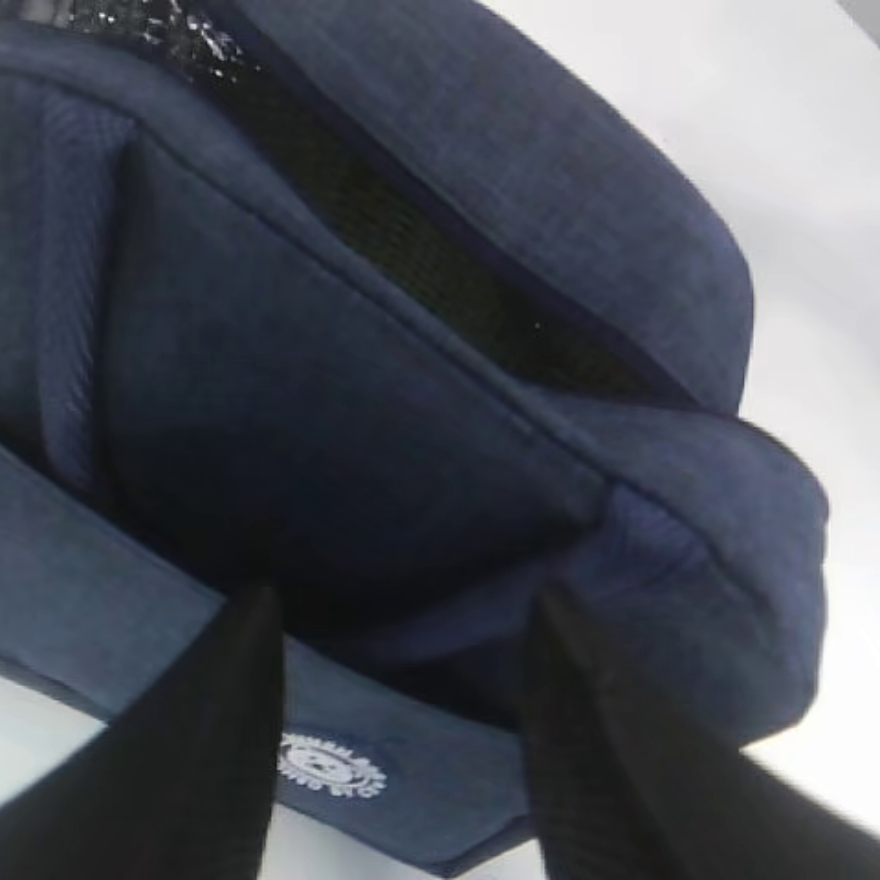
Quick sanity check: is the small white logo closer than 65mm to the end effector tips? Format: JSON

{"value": false}

